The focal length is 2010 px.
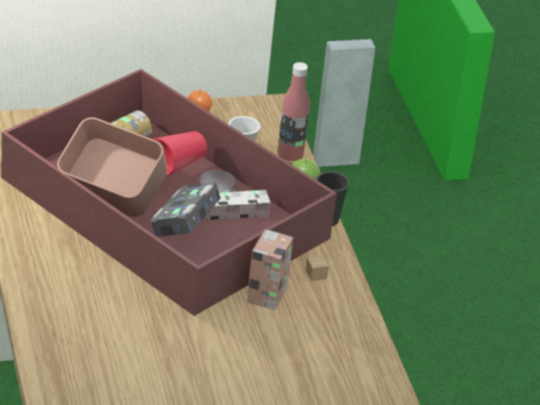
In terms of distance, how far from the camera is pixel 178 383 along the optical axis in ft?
12.58

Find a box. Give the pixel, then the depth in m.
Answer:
[269,269], 3.980 m

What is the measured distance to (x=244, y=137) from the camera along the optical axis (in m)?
4.31

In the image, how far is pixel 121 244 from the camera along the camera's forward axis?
4.08 metres

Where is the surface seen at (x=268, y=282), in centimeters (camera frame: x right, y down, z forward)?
(-0.3, 15.9, 399.9)

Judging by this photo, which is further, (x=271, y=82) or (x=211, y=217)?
(x=271, y=82)

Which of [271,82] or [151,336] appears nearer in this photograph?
[151,336]

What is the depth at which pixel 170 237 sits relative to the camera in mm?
4193

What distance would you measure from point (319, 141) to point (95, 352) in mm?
2213

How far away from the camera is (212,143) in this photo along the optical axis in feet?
14.41

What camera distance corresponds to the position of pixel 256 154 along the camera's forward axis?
4300 millimetres

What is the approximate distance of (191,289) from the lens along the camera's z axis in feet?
13.02

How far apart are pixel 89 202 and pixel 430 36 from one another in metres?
2.21

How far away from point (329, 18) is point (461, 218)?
1.14 m

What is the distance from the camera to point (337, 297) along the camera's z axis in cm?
408.6

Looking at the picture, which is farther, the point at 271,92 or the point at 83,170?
the point at 271,92

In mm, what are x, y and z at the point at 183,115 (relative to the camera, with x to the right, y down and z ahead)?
(-191, -192, 4429)

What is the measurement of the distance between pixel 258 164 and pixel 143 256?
0.40 metres
